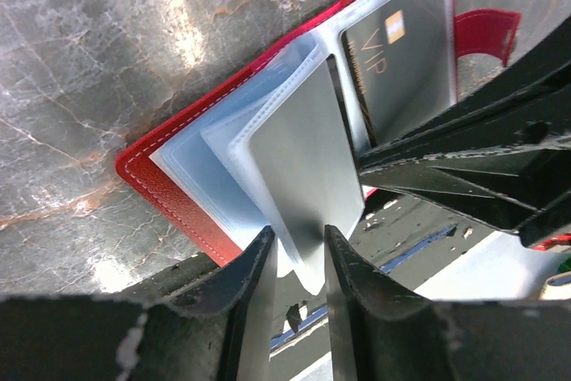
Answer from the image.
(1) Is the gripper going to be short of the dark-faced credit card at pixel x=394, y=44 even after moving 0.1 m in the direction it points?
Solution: no
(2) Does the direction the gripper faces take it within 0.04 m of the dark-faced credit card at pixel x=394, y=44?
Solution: no
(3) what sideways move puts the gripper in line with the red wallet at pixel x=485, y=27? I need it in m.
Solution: Should be 0.090 m right.
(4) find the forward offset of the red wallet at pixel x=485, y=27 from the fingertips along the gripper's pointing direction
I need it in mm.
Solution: That'd be 85 mm.
